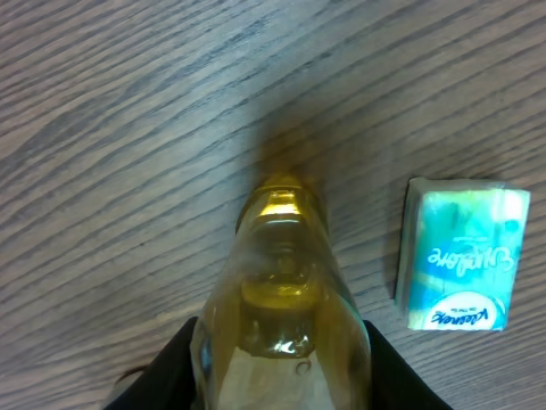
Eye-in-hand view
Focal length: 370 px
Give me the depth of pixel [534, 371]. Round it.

22 centimeters

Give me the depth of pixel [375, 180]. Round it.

19 centimeters

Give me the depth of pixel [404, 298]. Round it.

19 centimeters

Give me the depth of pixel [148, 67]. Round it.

18 centimeters

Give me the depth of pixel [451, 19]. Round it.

16 centimeters

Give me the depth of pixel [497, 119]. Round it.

17 centimeters

